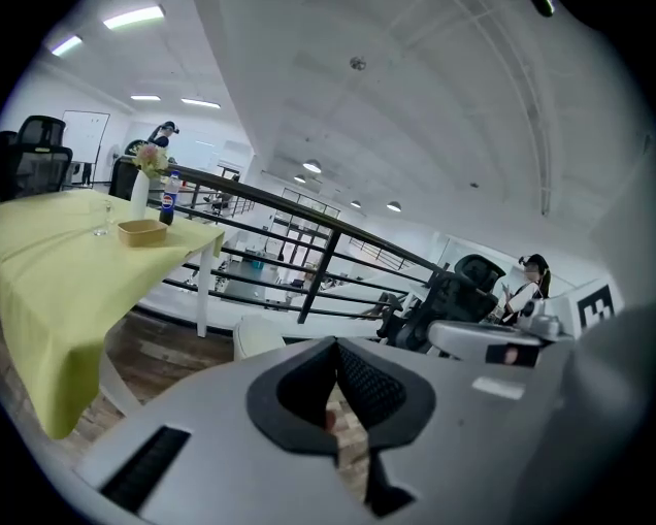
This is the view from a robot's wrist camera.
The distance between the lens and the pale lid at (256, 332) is 66 centimeters.
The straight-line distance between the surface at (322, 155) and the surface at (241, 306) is 514 centimeters.
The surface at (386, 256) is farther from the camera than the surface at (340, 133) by 260 centimeters.
